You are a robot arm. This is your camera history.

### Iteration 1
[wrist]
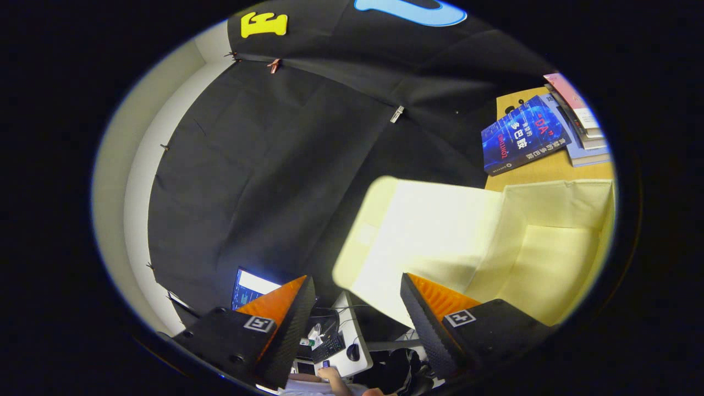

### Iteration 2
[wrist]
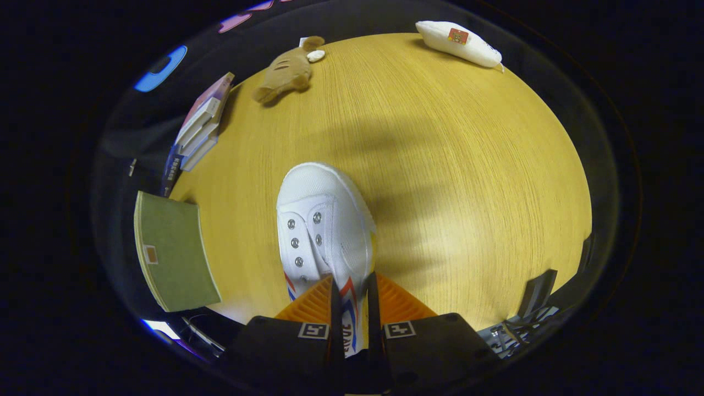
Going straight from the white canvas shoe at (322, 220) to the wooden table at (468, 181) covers 6.1 in.
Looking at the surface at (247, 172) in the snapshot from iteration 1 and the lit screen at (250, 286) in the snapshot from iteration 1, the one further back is the surface at (247, 172) in the snapshot from iteration 1.
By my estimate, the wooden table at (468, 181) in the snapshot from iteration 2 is 6.6 in from the camera.
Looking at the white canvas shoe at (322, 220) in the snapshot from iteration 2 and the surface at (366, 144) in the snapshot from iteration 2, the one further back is the surface at (366, 144) in the snapshot from iteration 2.
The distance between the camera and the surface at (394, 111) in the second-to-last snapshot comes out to 30.1 in.
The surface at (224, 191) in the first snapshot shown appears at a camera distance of 25.7 in.
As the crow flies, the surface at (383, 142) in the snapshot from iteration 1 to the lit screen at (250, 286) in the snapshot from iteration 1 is 36.0 in.
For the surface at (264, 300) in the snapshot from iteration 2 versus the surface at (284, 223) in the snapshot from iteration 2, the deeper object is the surface at (264, 300) in the snapshot from iteration 2.
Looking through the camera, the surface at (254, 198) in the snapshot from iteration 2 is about 10.1 in away.
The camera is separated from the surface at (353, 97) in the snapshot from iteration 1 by 28.7 in.
